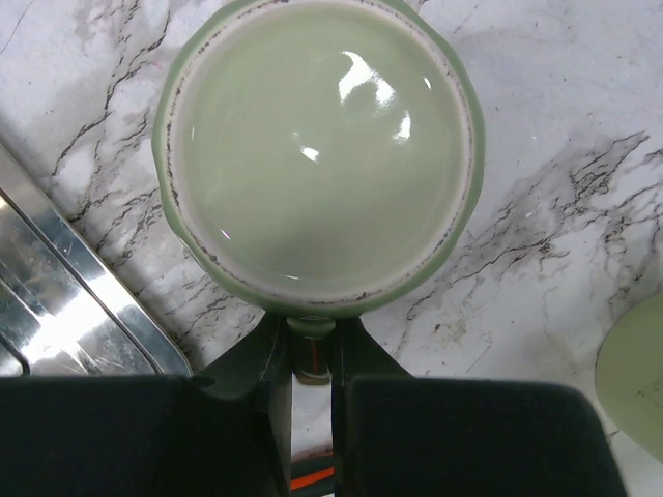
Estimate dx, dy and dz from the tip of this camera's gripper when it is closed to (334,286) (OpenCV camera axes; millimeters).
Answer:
(7, -11, -52)

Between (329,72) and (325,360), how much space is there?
7.6cm

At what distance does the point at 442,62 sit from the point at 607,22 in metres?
0.138

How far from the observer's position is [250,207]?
0.310 ft

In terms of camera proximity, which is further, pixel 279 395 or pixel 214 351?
pixel 214 351

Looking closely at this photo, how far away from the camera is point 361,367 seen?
0.274ft

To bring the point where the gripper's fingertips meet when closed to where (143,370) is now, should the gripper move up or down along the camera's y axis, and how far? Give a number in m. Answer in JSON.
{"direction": "down", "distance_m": 0.037}

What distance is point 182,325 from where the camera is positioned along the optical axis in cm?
18.9

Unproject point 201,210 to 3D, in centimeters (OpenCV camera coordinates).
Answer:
(-3.1, -1.0, 9.4)

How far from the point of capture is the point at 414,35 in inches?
3.46

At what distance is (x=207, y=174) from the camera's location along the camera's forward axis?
9.3 cm

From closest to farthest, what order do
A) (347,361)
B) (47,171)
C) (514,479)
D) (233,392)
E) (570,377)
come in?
(514,479), (233,392), (347,361), (47,171), (570,377)

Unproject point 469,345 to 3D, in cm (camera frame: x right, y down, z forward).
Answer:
(6.5, 4.4, 19.6)

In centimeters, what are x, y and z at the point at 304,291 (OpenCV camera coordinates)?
(-0.7, 0.9, 9.7)

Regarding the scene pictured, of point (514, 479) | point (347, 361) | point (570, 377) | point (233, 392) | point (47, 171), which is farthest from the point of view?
point (570, 377)

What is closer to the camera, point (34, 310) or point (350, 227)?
point (350, 227)

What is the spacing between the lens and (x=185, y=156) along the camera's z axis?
9.2 cm

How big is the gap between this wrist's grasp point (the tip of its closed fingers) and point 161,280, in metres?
0.082

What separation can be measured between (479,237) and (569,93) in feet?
0.243

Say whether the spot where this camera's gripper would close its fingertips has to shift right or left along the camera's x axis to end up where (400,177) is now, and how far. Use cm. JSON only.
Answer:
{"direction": "right", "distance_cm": 2.2}

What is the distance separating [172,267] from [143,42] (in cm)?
9.6

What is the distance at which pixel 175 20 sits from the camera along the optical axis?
0.167 meters

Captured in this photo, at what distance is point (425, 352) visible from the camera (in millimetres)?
196

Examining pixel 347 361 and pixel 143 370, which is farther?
pixel 143 370

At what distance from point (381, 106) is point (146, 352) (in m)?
0.156

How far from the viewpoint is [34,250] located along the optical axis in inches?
7.07
